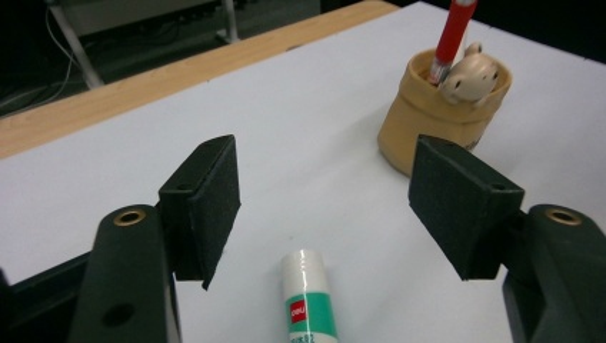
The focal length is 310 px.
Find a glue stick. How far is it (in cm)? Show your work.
Pixel: (316, 310)
Opposite edges: (285, 300), (329, 295)
Size in pixels = √((329 − 285)² + (300 − 295)²) = 44 px
Physical size ≈ 2.4 cm
Distance from the camera = focal length × physical size ÷ size in pixels = 310 × 2.4 ÷ 44 = 16.9 cm
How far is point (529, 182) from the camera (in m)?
0.251
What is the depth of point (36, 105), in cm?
141.8
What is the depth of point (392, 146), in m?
0.246
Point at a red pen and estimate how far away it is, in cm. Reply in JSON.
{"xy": [459, 15], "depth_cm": 15.6}
